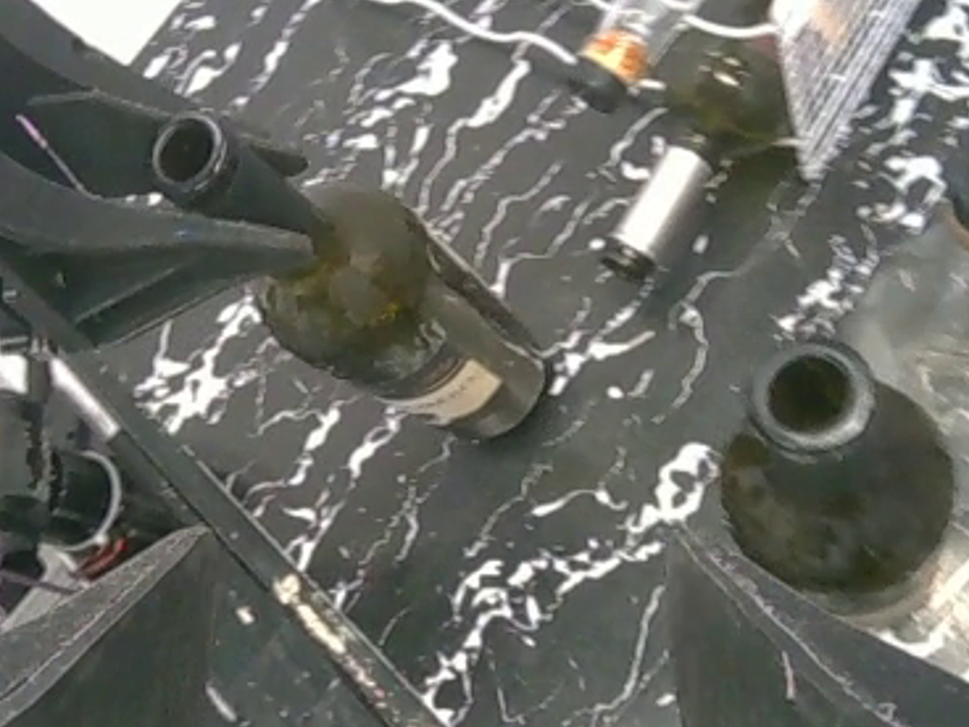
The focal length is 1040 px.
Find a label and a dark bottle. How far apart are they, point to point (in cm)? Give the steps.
Label: at (462, 396), depth ~ 48.5 cm
Dark bottle: at (391, 317), depth ~ 39.1 cm
Gap in the image plane ~ 4.0 cm
Depth gap = 48.5 - 39.1 = 9.4 cm
Distance = sqrt(gap in the image plane**2 + depth gap**2) = sqrt(4.0**2 + 9.4**2) = 10.2 cm
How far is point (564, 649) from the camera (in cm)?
54.2
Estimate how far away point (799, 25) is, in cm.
44.6
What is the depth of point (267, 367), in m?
0.663
